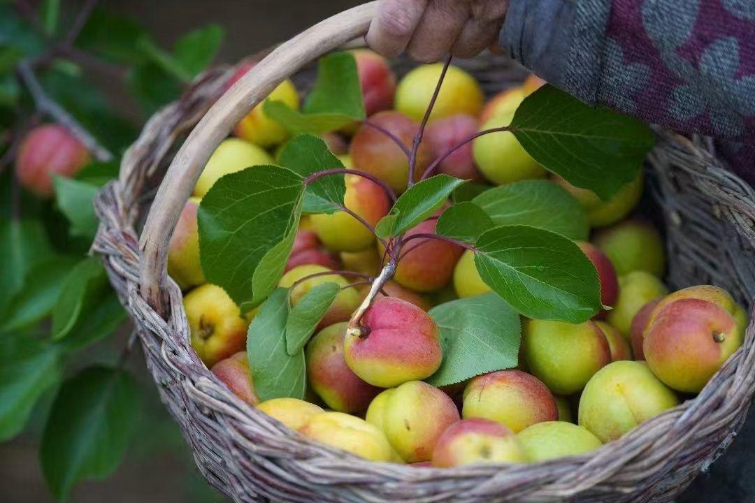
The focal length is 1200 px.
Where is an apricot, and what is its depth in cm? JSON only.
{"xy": [622, 399], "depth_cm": 55.4}
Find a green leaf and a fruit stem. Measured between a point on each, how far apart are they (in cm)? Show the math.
Green leaf: at (250, 230), depth ≈ 59.4 cm
Fruit stem: at (424, 124), depth ≈ 63.1 cm
Difference across the image ≈ 10.4 cm
Depth difference = 63.1 - 59.4 = 3.7 cm
Distance = √(difference across the image² + depth difference²) = √(10.4² + 3.7²) = 11.0 cm
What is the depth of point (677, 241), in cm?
66.5
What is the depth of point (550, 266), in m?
0.562
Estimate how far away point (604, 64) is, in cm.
55.3
